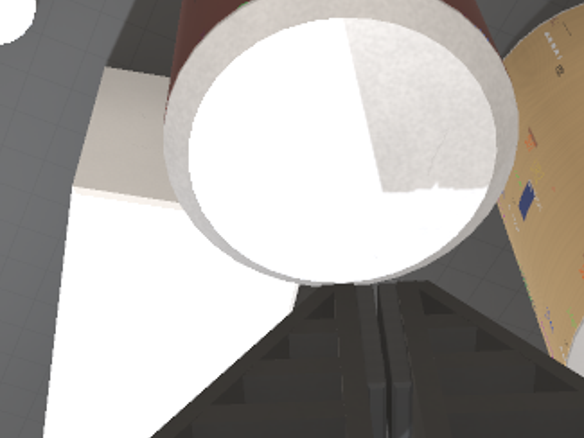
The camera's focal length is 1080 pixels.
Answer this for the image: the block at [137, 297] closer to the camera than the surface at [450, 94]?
no
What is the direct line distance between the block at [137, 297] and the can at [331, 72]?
About 12.4 centimeters.
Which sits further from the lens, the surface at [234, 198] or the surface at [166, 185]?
The surface at [166, 185], I'd say.
